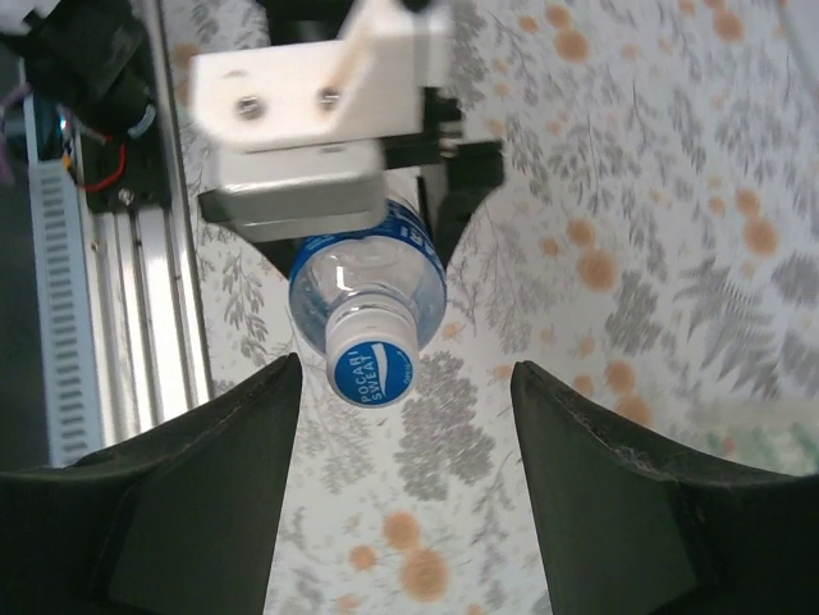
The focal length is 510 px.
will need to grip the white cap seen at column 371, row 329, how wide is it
28 mm
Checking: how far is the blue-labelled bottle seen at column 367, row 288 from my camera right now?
176 mm
